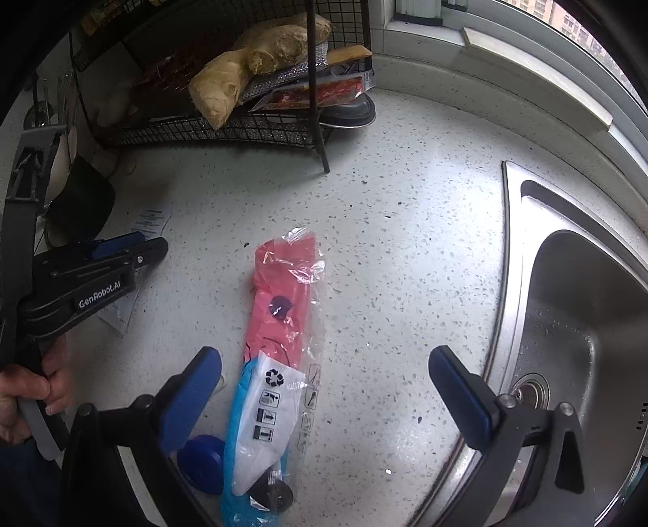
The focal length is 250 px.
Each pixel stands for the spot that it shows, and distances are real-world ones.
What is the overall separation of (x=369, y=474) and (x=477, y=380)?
97 mm

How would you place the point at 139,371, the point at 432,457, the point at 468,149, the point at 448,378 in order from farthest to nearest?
the point at 468,149 → the point at 139,371 → the point at 432,457 → the point at 448,378

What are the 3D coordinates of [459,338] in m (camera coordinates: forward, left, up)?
(0.134, -0.082, -0.038)

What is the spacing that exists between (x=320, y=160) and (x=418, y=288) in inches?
4.98

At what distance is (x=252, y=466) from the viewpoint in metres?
0.11

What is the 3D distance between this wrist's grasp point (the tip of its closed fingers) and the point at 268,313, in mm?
39

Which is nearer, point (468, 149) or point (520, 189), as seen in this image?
point (520, 189)

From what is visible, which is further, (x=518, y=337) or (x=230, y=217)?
(x=230, y=217)

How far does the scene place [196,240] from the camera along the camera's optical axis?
17.7 centimetres

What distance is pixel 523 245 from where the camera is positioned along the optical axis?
0.460ft

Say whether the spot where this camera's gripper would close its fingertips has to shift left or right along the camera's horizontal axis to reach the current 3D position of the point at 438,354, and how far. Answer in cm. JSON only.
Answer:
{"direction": "right", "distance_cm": 4.8}

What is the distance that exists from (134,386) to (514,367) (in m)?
0.29

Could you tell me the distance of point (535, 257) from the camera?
0.480ft

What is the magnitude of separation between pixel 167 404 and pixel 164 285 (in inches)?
5.48

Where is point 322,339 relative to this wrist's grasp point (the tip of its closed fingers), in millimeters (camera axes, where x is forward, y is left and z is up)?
(15, 3, -1)

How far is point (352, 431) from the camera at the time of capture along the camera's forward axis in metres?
0.12

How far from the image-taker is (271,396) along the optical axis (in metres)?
0.12

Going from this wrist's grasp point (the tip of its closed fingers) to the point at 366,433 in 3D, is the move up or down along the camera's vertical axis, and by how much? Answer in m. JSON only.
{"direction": "down", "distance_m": 0.057}

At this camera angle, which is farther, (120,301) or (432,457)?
(120,301)

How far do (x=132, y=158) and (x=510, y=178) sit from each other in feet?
1.49

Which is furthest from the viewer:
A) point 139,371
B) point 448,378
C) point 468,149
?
point 468,149

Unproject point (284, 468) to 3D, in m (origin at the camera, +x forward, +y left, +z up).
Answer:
(0.115, 0.026, -0.117)

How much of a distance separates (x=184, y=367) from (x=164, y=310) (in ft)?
0.16

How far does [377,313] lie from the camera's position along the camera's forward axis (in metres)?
0.14

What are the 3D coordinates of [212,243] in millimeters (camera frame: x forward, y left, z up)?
(174, 88, 26)

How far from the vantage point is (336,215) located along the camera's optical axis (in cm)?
16.8

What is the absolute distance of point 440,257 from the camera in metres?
0.15
